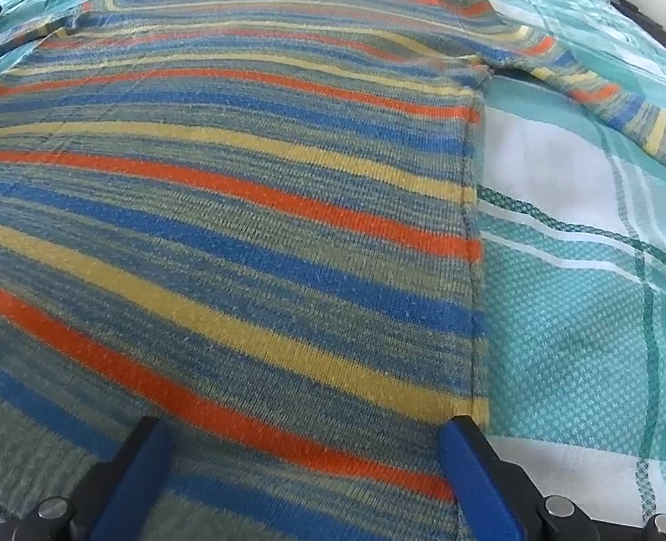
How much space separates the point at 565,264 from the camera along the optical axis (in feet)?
0.449

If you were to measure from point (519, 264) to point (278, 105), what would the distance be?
122 mm

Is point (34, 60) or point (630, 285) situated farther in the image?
point (34, 60)

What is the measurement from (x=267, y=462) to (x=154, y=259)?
2.82 inches

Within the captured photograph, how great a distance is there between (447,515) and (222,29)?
30.4 centimetres

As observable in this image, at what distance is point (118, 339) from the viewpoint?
10.4 centimetres

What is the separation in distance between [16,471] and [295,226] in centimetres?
11.3

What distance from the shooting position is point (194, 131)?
0.537 feet

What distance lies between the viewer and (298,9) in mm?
289

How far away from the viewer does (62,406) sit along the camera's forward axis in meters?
0.090

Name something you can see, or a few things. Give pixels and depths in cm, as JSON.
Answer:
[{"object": "striped knit sweater", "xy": [190, 228], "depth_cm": 13.0}]

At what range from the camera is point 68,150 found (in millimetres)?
159

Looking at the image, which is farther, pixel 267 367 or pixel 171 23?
pixel 171 23

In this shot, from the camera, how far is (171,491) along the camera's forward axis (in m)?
0.082

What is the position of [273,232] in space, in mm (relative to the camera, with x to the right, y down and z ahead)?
(-19, -12, 131)

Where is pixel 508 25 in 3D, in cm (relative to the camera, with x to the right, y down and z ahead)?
(17.5, -24.4, 33.0)

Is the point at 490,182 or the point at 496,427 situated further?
the point at 490,182

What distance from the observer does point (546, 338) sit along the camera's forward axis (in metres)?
0.117
